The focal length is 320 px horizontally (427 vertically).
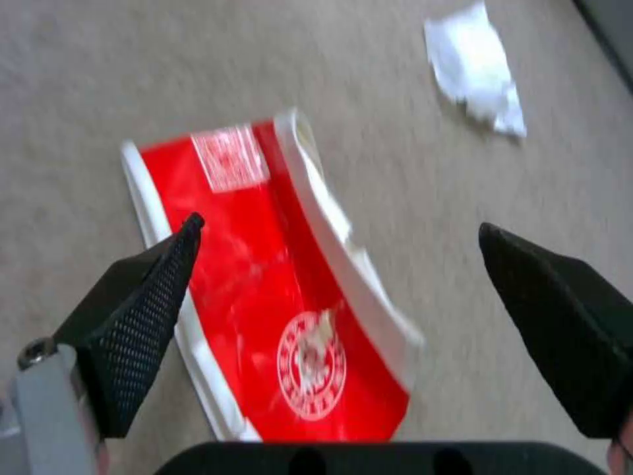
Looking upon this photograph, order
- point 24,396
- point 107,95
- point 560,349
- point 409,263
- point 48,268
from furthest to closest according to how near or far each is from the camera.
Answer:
point 409,263 > point 107,95 > point 48,268 > point 560,349 > point 24,396

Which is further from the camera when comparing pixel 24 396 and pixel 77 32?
pixel 77 32

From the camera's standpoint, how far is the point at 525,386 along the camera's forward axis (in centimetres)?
26.3

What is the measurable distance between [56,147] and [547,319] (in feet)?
0.689

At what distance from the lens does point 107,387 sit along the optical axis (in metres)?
0.072

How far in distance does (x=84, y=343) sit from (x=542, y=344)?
0.112 metres

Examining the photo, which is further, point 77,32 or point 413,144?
point 413,144

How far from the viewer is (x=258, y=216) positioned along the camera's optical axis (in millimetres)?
183

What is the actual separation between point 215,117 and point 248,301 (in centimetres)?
9.6

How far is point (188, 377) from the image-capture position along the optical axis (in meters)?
0.155

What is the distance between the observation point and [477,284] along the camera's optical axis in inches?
10.99

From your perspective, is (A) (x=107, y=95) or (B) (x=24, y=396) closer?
(B) (x=24, y=396)

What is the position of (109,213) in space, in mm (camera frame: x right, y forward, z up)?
(-104, 161, 9)

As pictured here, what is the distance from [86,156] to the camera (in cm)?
16.4

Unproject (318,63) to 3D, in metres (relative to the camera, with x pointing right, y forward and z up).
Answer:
(0.002, 0.276, 0.111)

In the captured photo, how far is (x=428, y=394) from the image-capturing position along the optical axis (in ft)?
0.709

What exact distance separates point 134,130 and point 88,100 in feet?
0.080

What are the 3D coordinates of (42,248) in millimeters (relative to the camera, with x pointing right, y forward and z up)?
(-123, 143, -4)

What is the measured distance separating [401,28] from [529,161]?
0.208 metres

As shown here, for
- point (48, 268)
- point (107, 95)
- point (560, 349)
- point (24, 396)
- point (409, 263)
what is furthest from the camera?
point (409, 263)

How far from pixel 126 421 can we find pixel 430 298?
0.708 ft

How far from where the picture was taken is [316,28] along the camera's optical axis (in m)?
0.290

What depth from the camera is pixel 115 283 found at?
8.5 centimetres
